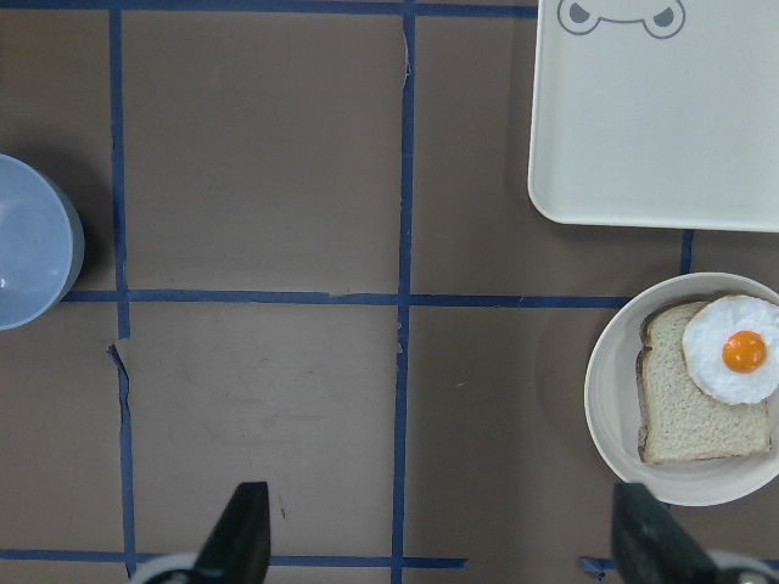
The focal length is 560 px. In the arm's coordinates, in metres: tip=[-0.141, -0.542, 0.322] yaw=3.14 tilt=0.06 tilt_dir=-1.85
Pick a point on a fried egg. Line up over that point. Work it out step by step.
Fried egg: pixel (732, 337)
Where the gripper would land: (405, 338)
Gap right in the image ≈ 0.266 m
Gap up in the image ≈ -0.002 m
Image right, in the arm's axes = (cos(yaw), sin(yaw)) = (cos(3.14), sin(3.14)) = (-1.000, 0.002)
Image up, in the arm's axes = (-sin(yaw), cos(yaw)) = (-0.002, -1.000)
Move = gap right · image right + gap up · image up = 0.266 · (-1.000, 0.002) + (-0.002) · (-0.002, -1.000) = (-0.266, 0.003) m
New position = tip + move = (-0.141, -0.542) + (-0.266, 0.003) = (-0.407, -0.539) m
Length of the move = √((-0.266)² + 0.003²) = 0.266 m
Already lined up (within 0.02 m)? 0.266 ≥ 0.02, so no
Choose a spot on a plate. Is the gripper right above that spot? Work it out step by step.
Plate: pixel (699, 483)
Where the gripper would land: (405, 338)
Gap right in the image ≈ 0.250 m
Gap up in the image ≈ -0.130 m
Image right, in the arm's axes = (cos(yaw), sin(yaw)) = (cos(3.14), sin(3.14)) = (-1.000, 0.002)
Image up, in the arm's axes = (-sin(yaw), cos(yaw)) = (-0.002, -1.000)
Move = gap right · image right + gap up · image up = 0.250 · (-1.000, 0.002) + (-0.130) · (-0.002, -1.000) = (-0.250, 0.131) m
New position = tip + move = (-0.141, -0.542) + (-0.250, 0.131) = (-0.391, -0.411) m
Length of the move = √((-0.250)² + 0.131²) = 0.282 m
Lined up (within 0.02 m)? 0.282 ≥ 0.02, so no
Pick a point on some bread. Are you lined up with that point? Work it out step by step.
Bread: pixel (685, 425)
Where the gripper would land: (405, 338)
Gap right in the image ≈ 0.234 m
Gap up in the image ≈ -0.076 m
Image right, in the arm's axes = (cos(yaw), sin(yaw)) = (cos(3.14), sin(3.14)) = (-1.000, 0.002)
Image up, in the arm's axes = (-sin(yaw), cos(yaw)) = (-0.002, -1.000)
Move = gap right · image right + gap up · image up = 0.234 · (-1.000, 0.002) + (-0.076) · (-0.002, -1.000) = (-0.234, 0.076) m
New position = tip + move = (-0.141, -0.542) + (-0.234, 0.076) = (-0.375, -0.466) m
Length of the move = √((-0.234)² + 0.076²) = 0.246 m
Lined up (within 0.02 m)? 0.246 ≥ 0.02, so no
